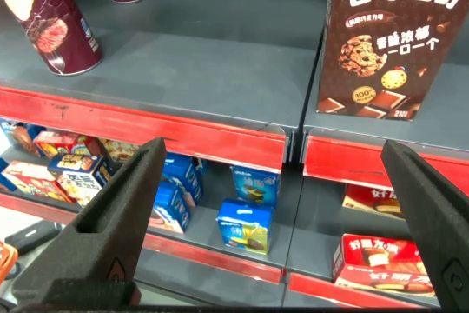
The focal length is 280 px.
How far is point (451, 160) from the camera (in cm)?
26.1
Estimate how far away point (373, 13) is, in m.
0.203
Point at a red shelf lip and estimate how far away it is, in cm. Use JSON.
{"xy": [238, 146], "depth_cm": 29.4}
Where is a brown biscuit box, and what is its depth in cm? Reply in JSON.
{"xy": [389, 36], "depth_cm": 21.6}
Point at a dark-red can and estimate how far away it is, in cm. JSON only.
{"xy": [59, 33], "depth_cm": 31.5}
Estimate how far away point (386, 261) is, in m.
0.499
